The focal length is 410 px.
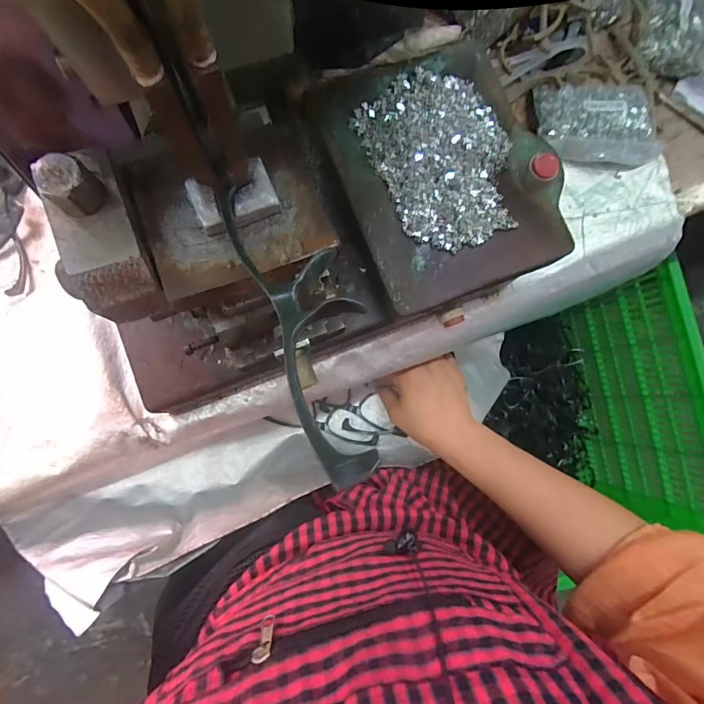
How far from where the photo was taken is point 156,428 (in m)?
0.36

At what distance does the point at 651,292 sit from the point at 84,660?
187.9 cm

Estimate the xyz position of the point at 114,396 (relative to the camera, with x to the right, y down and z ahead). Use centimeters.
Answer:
(-20.3, 3.8, 35.0)

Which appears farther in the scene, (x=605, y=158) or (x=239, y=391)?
(x=605, y=158)

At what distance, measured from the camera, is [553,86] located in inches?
16.20

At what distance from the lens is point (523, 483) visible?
1.236 ft

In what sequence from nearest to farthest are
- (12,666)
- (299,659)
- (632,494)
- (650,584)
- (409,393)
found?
1. (299,659)
2. (650,584)
3. (409,393)
4. (12,666)
5. (632,494)

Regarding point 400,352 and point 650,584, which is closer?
point 650,584

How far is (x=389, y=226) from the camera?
0.32 metres

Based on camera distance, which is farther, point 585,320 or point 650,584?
point 585,320

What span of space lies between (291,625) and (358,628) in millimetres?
43

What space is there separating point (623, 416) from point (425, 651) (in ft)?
5.02

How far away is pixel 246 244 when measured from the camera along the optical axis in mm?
181

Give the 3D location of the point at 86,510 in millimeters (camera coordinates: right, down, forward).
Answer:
(-271, 162, 418)

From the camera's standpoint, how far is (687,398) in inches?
45.02

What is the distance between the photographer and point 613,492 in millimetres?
1551

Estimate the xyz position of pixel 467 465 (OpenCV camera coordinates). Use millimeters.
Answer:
(112, 110, 398)

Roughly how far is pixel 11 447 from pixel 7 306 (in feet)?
0.41

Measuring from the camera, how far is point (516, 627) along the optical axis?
22.0 centimetres

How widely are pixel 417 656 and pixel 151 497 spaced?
1.140 feet

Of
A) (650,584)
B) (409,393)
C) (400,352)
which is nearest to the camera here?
(650,584)

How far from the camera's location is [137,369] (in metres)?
0.32

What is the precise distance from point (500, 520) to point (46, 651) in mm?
1308
